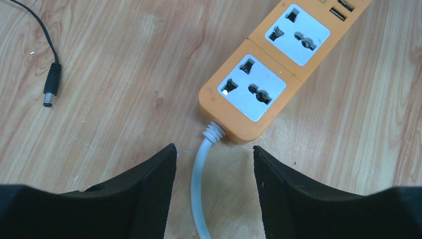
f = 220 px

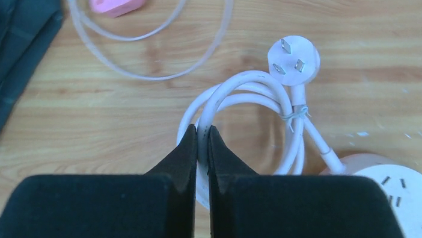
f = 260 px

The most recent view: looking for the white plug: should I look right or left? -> right
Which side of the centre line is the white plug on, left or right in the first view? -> right
